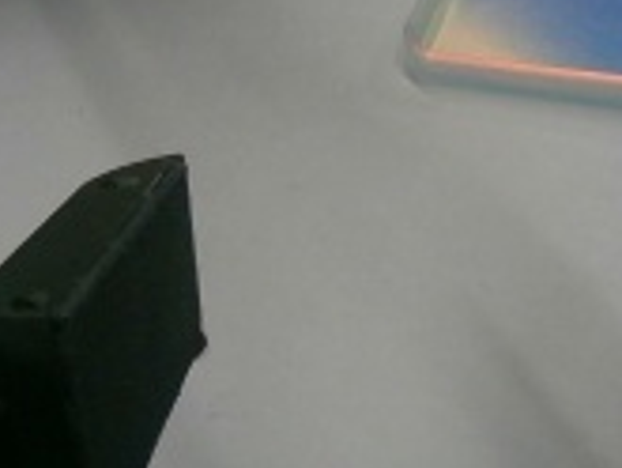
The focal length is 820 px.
camera range gap point (205,88) over point (273,303) (inches)	1.9
point (273,303) to point (537,175) dist (inches)	2.7
deeper object, point (243,386) vs point (363,111)	point (363,111)
depth of point (537,175) (inches)	7.6
point (393,167) z distance from camera (inches)	8.1
spatial distance point (205,88) to point (363,111) (inches)	2.0
